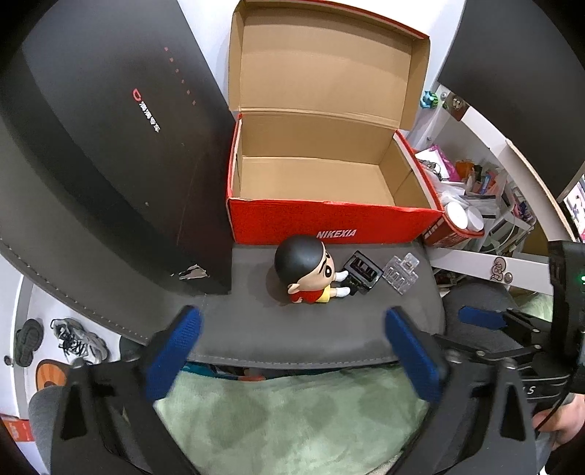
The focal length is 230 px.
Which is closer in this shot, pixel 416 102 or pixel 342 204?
pixel 342 204

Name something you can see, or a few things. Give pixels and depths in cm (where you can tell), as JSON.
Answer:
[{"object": "green blanket", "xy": [293, 413], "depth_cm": 18.7}, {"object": "clear plastic clip", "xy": [400, 274]}, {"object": "small black frame holder", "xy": [362, 272], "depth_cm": 30.1}, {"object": "cartoon boy figurine", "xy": [307, 270], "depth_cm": 23.1}, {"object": "grey padded seat", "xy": [252, 292], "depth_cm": 28.9}, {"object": "large flat black box", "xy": [110, 146]}]

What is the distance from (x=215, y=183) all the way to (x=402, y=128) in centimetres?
37.1

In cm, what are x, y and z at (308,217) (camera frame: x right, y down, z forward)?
(1.8, -3.5, 28.0)

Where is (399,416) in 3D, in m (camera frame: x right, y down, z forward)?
(0.131, 0.212, 0.194)

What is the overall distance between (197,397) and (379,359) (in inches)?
9.05

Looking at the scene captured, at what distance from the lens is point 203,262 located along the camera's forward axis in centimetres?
21.6

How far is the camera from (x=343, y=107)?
0.34 meters

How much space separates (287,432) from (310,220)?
25.3cm

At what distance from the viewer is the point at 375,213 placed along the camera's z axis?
0.28 meters

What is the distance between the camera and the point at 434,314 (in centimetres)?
30.5

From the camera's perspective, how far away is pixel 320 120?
364 mm

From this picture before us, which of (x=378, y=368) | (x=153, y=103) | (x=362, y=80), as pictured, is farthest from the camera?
(x=362, y=80)

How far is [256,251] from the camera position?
0.33 metres

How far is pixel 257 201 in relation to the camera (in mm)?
243

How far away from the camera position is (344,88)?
31.9 cm

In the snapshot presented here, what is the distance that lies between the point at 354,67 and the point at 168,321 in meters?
0.48

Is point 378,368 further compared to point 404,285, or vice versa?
point 404,285
